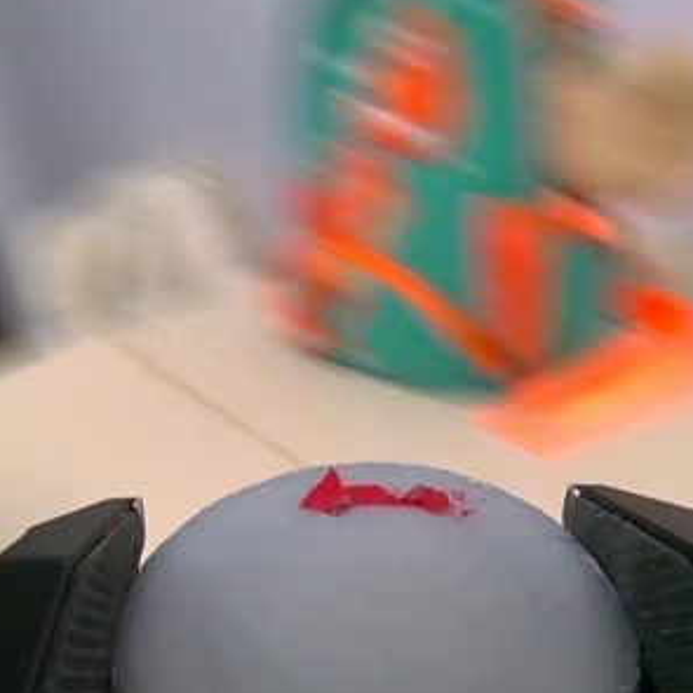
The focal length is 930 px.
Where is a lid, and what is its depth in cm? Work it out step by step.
Location: (374, 677)
Edge pixels: (113, 687), (635, 687)
Span in pixels = 635 - 113 = 522 px
Physical span: about 4.4 cm
Depth = focal length * physical span / span in pixels = 930 * 4.4 / 522 = 7.8 cm
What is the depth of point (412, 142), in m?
0.524
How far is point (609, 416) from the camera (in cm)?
48.5
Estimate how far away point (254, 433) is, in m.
0.552
